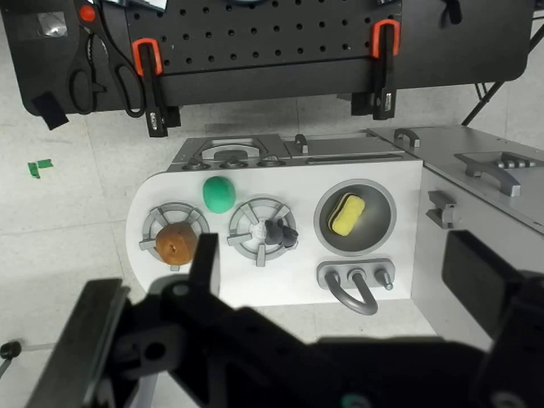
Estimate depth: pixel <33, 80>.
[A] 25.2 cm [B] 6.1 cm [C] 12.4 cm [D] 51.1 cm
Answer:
[D]
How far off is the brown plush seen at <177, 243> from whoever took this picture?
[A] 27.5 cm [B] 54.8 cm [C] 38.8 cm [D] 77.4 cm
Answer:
[D]
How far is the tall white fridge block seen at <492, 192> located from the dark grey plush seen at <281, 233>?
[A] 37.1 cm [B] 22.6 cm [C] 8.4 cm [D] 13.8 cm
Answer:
[A]
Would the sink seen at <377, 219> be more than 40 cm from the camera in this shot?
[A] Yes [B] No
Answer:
[A]
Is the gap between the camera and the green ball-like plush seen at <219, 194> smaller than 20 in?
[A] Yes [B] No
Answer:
[B]
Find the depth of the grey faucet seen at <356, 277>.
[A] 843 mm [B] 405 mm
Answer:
[A]
